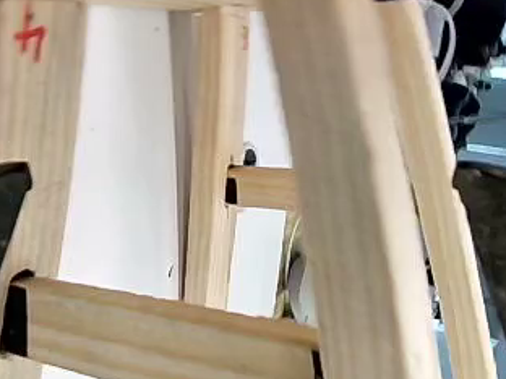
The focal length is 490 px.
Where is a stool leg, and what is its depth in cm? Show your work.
Position in the image: (378, 342)
Edges: (305, 233), (414, 214)
Apparent size = sqrt((414 - 305)^2 + (233 - 214)^2) = 111 px
Actual size: about 2.0 cm
Distance = focal length * actual size / apparent size = 490 * 2.0 / 111 = 8.8 cm
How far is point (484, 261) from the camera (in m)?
0.086
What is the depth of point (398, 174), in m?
0.088
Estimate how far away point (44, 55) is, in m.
0.133
